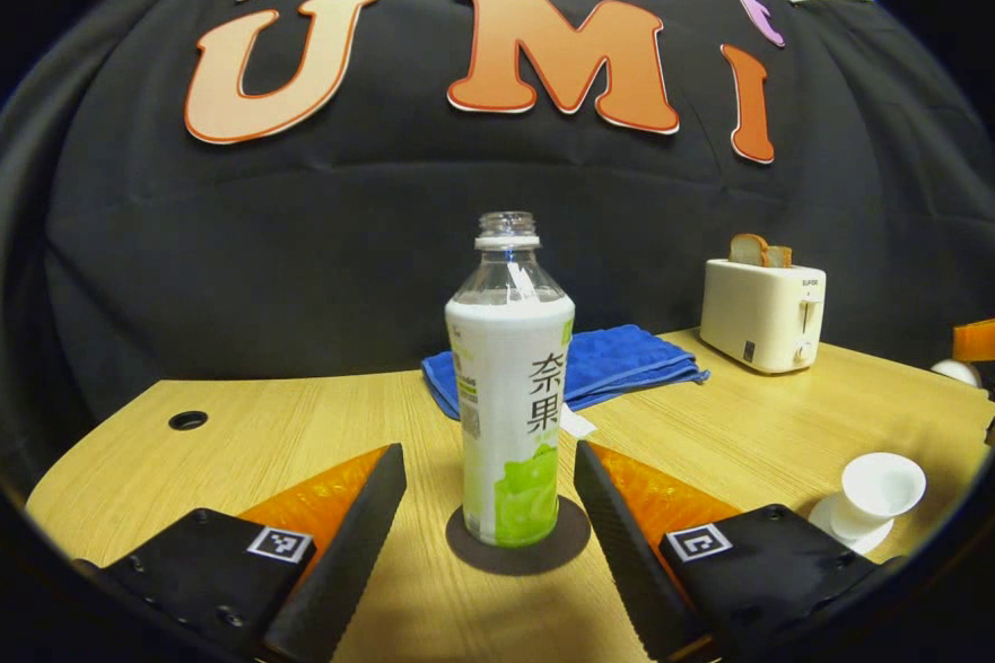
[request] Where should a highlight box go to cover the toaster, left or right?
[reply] right
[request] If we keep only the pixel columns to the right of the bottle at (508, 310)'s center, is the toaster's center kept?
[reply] yes
